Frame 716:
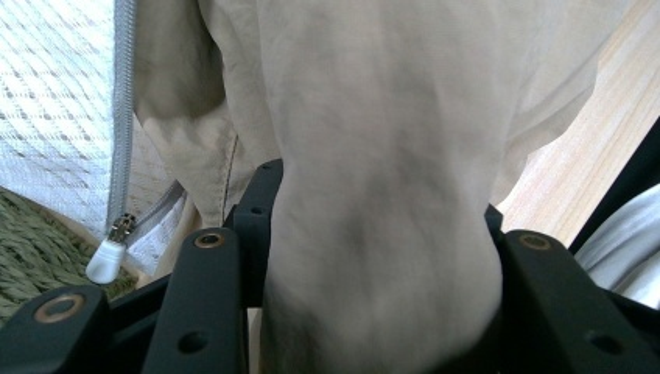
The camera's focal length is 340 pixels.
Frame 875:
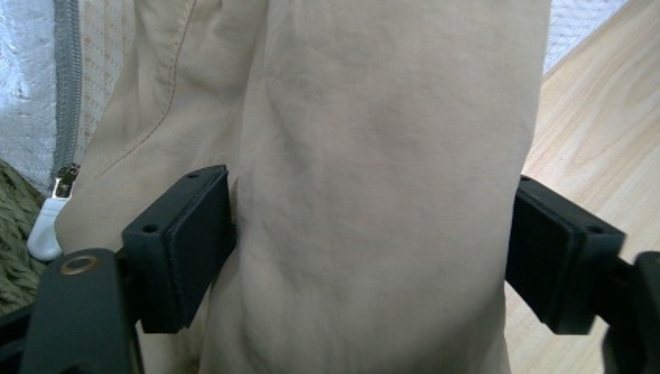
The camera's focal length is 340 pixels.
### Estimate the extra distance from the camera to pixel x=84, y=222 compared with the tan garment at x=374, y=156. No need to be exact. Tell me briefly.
About 3cm.

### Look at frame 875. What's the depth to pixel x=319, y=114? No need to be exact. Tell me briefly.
7cm, roughly.

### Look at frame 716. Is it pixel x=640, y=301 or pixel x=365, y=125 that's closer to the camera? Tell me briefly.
It's pixel x=365, y=125.

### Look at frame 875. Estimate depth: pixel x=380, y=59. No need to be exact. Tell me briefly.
I'd say 6cm.

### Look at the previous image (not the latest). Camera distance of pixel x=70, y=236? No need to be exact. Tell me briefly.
Around 14cm.

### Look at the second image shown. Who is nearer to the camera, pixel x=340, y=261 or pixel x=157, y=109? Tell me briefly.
It looks like pixel x=340, y=261 is nearer.

